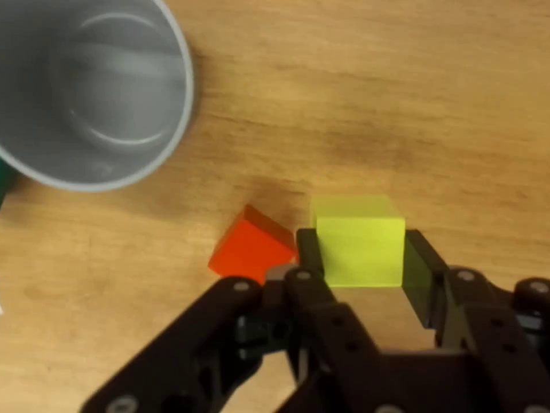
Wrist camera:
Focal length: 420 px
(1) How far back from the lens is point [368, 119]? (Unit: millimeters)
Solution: 217 millimeters, roughly.
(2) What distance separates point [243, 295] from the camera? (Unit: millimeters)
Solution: Its depth is about 115 millimeters.
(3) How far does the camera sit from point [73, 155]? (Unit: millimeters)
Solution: Approximately 197 millimeters.
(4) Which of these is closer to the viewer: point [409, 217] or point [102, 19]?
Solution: It's point [102, 19].
